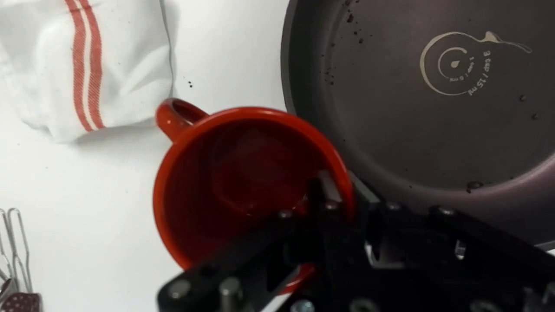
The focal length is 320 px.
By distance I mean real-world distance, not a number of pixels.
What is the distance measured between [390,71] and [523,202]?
16.4cm

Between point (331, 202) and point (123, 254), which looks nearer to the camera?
point (331, 202)

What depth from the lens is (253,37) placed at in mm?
314

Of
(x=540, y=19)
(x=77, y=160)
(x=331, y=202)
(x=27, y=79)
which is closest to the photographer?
(x=331, y=202)

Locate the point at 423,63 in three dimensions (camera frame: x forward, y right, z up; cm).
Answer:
(29.6, 13.5, 8.6)

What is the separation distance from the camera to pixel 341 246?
9.6cm

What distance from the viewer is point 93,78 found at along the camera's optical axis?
0.29 meters

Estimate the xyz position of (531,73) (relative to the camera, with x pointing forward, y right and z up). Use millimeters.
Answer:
(283, 225, 74)

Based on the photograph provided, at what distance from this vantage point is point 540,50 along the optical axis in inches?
11.04

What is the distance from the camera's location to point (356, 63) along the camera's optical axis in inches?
11.88

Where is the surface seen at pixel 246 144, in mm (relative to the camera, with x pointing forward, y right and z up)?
(201, -20, 8)

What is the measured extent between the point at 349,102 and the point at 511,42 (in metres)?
0.15

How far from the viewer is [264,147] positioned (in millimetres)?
201

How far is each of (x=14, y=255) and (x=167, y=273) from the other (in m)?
0.19

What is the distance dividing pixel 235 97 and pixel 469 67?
0.724 feet

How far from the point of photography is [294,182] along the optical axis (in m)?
0.21

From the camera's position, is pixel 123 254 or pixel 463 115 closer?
pixel 463 115

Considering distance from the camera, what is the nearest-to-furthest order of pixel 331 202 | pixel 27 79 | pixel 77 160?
1. pixel 331 202
2. pixel 27 79
3. pixel 77 160

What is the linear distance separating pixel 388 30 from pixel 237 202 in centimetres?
21.4

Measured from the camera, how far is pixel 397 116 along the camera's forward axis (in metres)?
0.30

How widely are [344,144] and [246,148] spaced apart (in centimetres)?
13.2

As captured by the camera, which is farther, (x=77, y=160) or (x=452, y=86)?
(x=77, y=160)

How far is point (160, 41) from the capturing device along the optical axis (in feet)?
1.02
